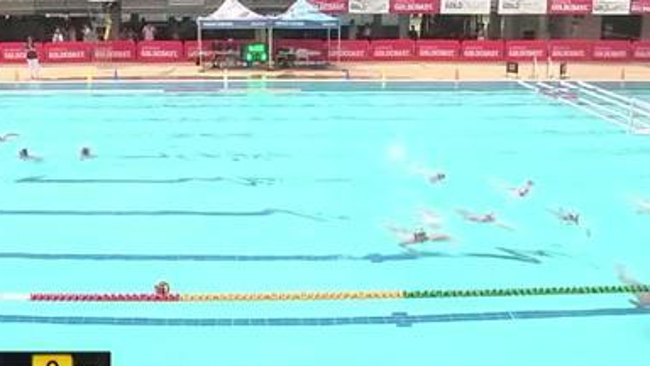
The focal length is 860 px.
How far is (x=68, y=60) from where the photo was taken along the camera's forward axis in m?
30.6

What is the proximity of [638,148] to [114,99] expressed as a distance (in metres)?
13.3

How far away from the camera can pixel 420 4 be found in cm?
3339

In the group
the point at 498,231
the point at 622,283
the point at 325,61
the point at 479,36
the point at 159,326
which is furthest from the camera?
the point at 479,36

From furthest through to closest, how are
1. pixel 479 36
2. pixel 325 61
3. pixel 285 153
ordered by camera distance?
pixel 479 36, pixel 325 61, pixel 285 153

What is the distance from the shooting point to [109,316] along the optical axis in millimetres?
8543

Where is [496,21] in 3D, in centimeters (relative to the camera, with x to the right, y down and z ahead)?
(740, -702, 3806)

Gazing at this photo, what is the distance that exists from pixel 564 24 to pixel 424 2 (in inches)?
315

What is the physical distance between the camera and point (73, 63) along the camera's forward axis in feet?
99.9

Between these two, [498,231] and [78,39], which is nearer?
[498,231]

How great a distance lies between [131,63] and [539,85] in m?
14.2

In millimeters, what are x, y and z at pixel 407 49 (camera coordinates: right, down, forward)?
(3075, -5028, 32888)

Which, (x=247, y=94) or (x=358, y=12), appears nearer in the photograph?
(x=247, y=94)

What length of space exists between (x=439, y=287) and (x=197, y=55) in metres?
22.9

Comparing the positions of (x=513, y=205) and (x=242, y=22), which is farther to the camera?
(x=242, y=22)

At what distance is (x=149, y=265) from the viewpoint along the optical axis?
10.2 meters

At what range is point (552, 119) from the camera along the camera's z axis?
20.9 m

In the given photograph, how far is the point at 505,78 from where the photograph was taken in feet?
90.3

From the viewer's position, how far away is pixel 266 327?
27.5 ft

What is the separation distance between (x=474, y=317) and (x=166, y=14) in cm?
2798

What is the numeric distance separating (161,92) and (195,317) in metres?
16.7

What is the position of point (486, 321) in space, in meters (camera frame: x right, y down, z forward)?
(1.58, 1.36, 8.76)

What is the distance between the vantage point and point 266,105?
22.3m
